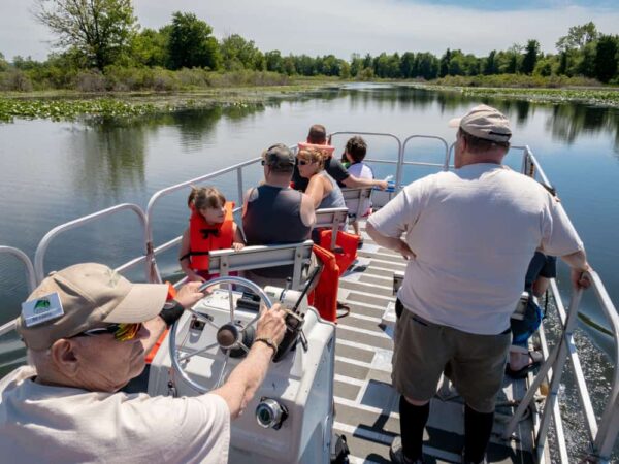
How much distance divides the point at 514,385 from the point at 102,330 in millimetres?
2961

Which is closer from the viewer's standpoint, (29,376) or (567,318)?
(29,376)

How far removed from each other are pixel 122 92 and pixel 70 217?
34.6m

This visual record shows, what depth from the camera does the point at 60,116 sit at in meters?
23.5

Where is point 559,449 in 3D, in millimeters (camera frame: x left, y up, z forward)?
(-1287, -1117, 2281)

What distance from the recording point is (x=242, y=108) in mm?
31797

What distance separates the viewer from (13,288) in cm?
668

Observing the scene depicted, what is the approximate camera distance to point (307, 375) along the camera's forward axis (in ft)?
5.88

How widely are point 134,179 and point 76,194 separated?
69.4 inches

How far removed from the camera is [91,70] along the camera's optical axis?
139ft

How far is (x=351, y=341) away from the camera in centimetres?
380

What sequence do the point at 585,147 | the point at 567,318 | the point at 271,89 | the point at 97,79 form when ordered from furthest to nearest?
the point at 271,89, the point at 97,79, the point at 585,147, the point at 567,318

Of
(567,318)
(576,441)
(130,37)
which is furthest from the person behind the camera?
(130,37)

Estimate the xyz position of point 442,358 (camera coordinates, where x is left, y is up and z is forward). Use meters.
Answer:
(-0.61, -0.58, 2.04)

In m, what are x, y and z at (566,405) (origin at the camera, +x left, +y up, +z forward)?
(-2.38, -1.61, 4.10)

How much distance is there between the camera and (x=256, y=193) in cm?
311

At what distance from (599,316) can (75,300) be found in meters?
7.38

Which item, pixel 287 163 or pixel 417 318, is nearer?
pixel 417 318

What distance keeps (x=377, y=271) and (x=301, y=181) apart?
5.15 ft

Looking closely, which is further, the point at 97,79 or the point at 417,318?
the point at 97,79

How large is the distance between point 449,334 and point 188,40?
237 ft

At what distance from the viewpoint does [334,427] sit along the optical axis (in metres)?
2.83

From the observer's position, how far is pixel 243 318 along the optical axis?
1.98m
